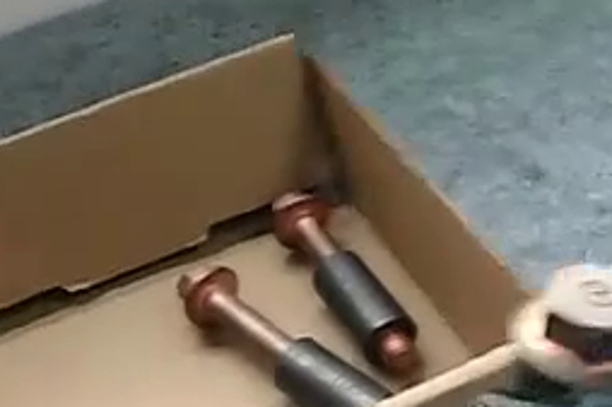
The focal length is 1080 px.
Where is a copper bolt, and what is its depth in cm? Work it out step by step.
Position in the image: (208, 290)
Edge pixels: (192, 273), (258, 350)
Apparent size = √((258 - 192)² + (350 - 273)²) = 101 px
Actual size ≈ 3.1 cm
Distance from the camera = focal length × actual size / apparent size = 1080 × 3.1 / 101 = 33.1 cm
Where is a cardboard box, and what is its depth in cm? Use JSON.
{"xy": [37, 367], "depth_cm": 33.2}
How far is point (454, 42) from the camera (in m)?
0.429
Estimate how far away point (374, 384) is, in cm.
29.4
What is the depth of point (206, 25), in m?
0.459
